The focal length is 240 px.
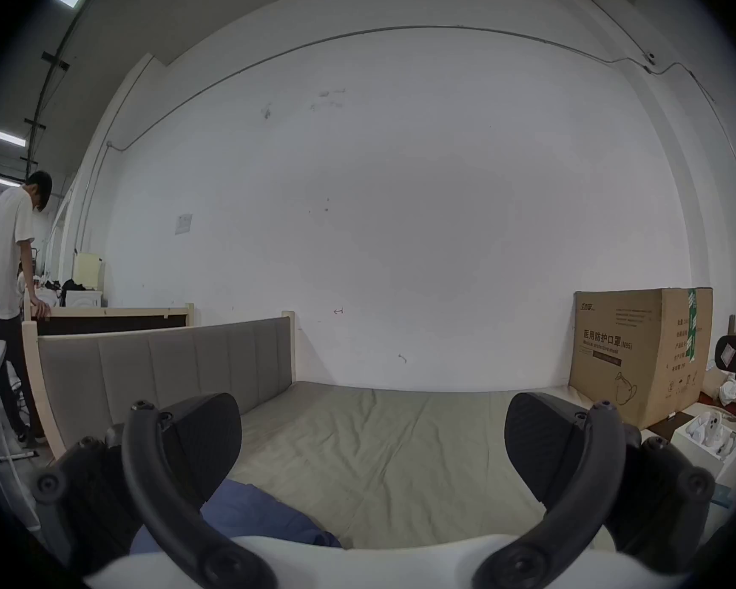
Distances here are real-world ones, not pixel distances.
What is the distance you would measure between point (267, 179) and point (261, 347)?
1054mm

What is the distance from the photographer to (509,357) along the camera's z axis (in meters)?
1.05

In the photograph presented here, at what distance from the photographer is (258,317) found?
4.394 ft

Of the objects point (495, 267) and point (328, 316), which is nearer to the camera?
point (495, 267)

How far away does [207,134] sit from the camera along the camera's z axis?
154.1cm

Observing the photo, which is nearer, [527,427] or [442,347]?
[527,427]

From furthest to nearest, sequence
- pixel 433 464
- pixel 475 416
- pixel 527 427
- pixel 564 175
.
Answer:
pixel 564 175
pixel 475 416
pixel 433 464
pixel 527 427

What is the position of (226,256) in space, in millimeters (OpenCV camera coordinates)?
(-929, -238, 1407)

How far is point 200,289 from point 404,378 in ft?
4.85

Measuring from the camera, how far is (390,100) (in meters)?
1.18

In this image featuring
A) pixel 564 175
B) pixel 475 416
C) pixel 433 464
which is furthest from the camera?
pixel 564 175

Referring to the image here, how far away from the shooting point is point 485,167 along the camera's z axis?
107.4 cm

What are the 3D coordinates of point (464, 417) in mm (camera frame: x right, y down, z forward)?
(368, 477, 808)

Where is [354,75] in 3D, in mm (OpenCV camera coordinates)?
(-102, -1536, 1240)

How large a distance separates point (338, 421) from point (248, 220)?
1.27m

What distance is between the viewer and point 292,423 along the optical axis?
2.555ft

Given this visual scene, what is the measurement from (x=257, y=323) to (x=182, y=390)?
17.76 inches

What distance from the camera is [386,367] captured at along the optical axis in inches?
46.32

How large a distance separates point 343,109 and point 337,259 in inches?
39.52

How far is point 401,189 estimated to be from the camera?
1.17 meters

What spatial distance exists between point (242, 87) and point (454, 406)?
292.9 centimetres

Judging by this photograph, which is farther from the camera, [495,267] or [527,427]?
[495,267]

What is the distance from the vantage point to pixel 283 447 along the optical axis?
0.62 meters
